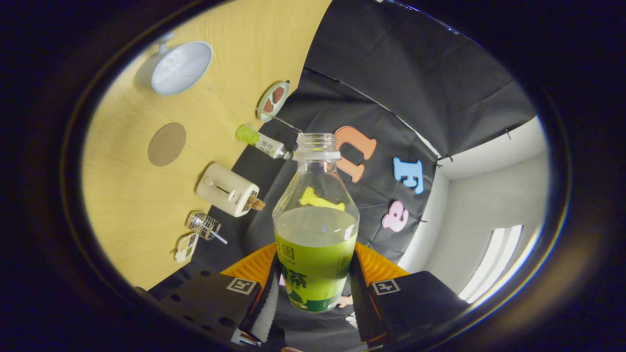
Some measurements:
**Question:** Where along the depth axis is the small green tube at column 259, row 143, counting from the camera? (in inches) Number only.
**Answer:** 20.0

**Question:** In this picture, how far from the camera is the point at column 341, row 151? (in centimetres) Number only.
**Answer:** 87.5

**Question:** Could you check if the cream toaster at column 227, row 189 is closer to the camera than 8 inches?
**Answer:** no

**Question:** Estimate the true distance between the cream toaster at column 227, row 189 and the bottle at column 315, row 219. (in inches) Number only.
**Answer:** 17.2

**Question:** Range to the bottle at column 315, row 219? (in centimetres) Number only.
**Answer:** 9.5

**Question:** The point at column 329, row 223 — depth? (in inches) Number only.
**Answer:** 3.7

